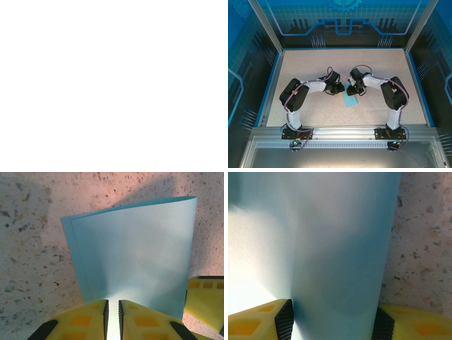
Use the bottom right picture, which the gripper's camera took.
Query: Left/right offset of the paper seen at [320, 214] with respect to the end effector?
Result: left 0.006 metres
Query: Distance the end effector must still advance to come level with the paper seen at [320, 214]?
Result: 0.005 metres
Query: up/down in my cam frame to face the paper seen at [320, 214]
A. down
B. up
Result: B
